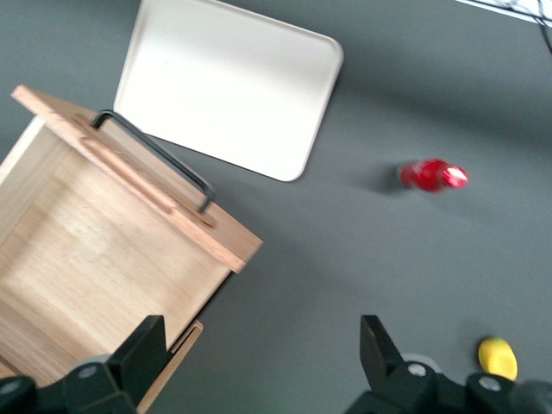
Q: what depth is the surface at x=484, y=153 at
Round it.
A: 60 cm.
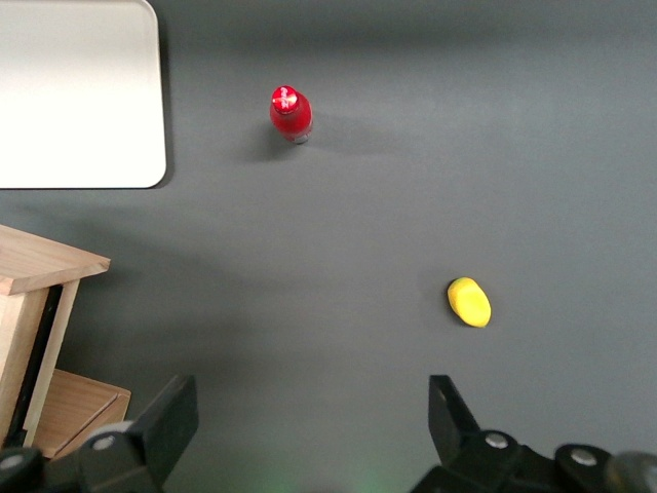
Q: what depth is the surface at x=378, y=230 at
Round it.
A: 63 cm.
